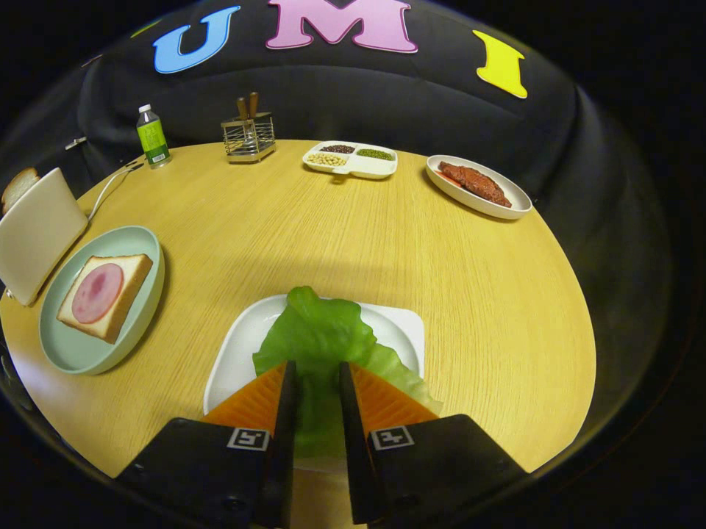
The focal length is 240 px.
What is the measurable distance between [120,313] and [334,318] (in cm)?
19.2

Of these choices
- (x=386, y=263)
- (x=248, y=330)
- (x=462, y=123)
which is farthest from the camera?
(x=462, y=123)

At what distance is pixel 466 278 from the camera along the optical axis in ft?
0.779

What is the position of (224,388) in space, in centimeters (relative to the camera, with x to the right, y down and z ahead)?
(-8.4, 9.6, 12.5)

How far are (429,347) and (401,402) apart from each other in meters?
0.088

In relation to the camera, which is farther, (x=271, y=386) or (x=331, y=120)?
(x=331, y=120)

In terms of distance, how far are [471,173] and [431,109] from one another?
263 mm

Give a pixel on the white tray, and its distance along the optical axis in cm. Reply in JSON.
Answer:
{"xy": [241, 345], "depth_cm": 15.4}

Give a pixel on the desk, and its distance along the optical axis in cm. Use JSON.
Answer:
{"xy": [315, 228], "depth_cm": 27.0}

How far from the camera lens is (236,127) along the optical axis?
0.363 meters

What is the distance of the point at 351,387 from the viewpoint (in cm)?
11.0

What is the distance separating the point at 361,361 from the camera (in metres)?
0.147

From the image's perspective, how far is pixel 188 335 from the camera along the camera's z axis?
0.156 metres

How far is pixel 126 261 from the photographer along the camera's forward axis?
162 mm

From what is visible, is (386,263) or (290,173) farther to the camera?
(290,173)

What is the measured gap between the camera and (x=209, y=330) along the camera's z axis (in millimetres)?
163

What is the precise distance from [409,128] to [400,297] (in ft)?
1.760

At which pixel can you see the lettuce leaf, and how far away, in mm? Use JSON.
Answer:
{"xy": [318, 338], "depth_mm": 152}

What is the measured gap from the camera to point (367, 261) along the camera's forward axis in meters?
0.241

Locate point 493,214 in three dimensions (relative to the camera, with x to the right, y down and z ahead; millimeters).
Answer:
(221, -91, 324)
